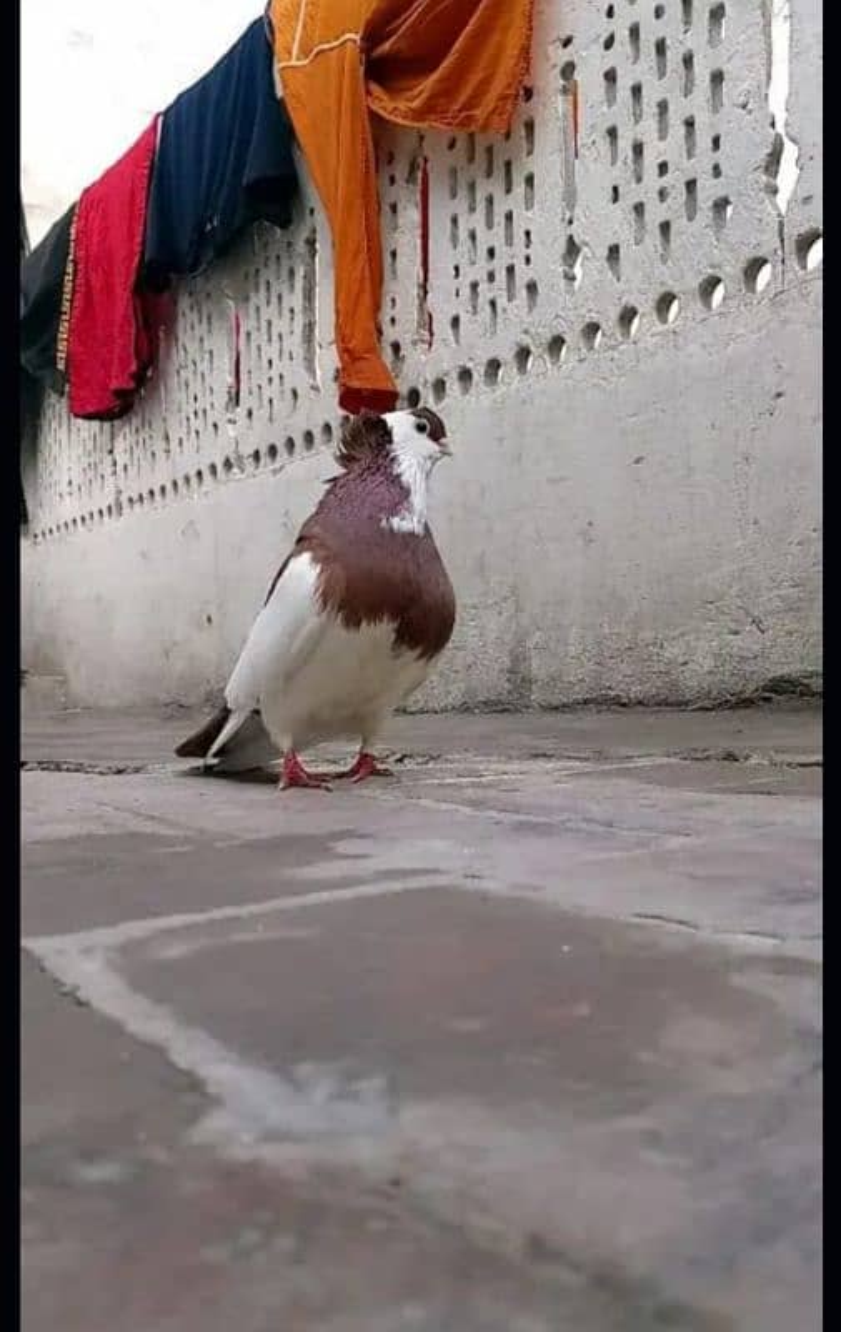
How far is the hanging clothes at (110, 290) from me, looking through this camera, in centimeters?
456

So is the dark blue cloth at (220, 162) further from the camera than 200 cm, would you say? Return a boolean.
true

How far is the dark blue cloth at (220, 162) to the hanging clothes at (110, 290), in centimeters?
82

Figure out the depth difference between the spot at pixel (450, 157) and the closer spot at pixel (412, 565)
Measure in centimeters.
132

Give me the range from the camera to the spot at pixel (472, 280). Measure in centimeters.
326

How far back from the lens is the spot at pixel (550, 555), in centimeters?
305

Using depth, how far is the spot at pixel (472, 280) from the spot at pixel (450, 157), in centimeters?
24

